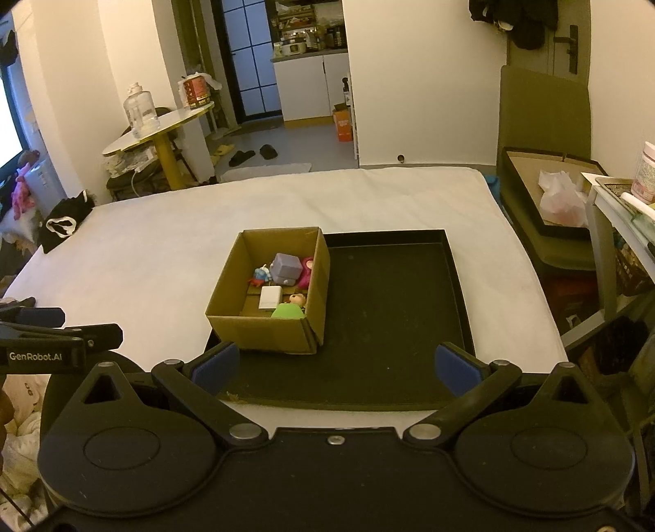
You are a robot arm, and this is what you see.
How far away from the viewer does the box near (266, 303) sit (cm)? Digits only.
47.3
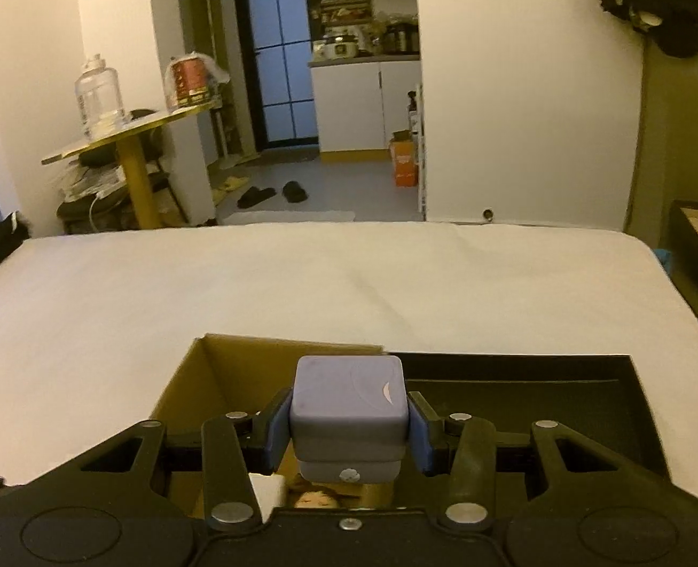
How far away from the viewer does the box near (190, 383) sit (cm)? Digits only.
26.3
